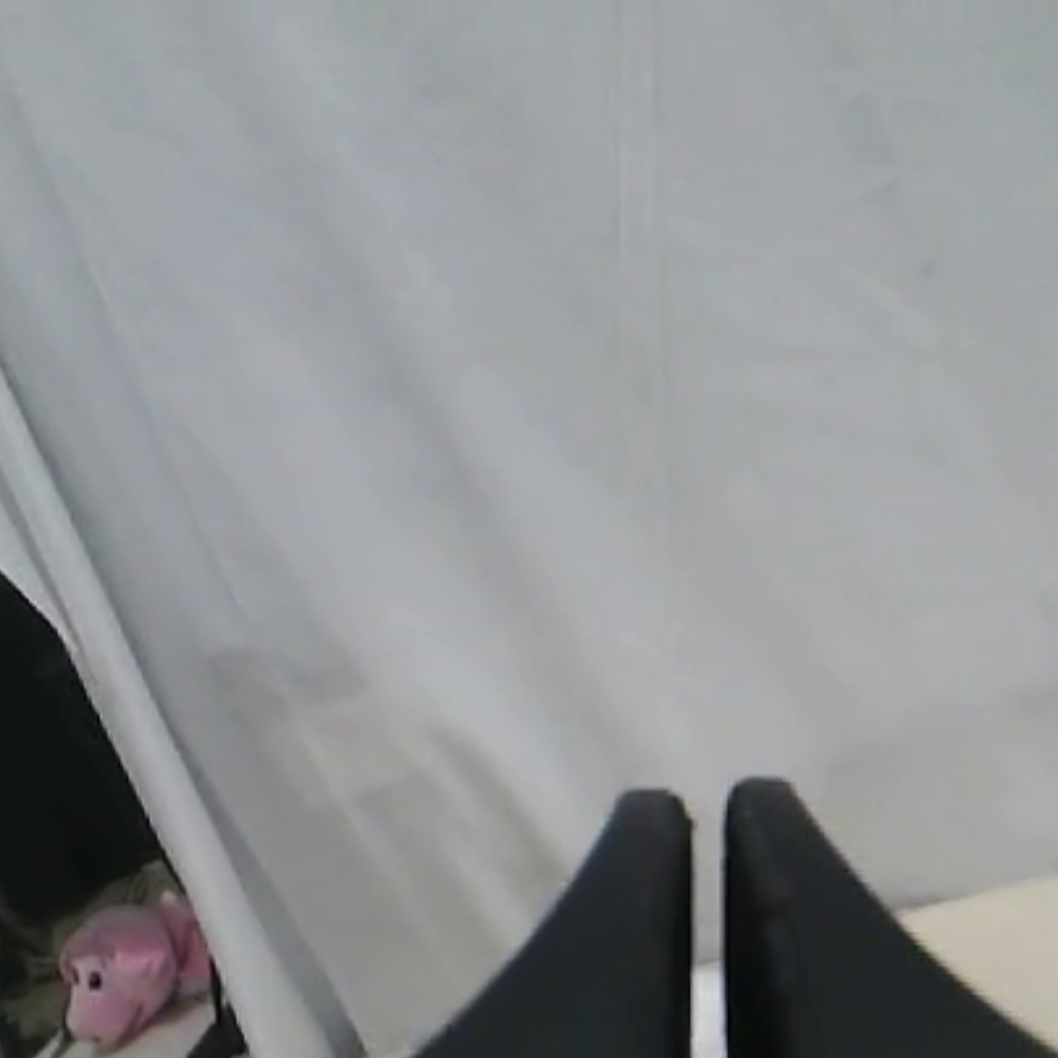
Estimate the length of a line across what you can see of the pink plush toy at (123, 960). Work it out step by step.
True span: about 15.8 cm
Endpoints: (93, 913), (158, 1015)
Span in the image = sqrt((158 - 93)^2 + (1015 - 913)^2) = 121 px
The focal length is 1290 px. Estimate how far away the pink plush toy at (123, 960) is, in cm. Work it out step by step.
Depth = focal length * true span / span in the image = 1290 * 15.8 / 121 = 168.4 cm
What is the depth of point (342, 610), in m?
0.941
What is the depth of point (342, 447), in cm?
89.2
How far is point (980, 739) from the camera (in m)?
0.846
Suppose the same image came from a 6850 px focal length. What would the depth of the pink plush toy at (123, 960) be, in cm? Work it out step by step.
Depth = focal length * true span / span in the image = 6850 * 15.8 / 121 = 894.5 cm
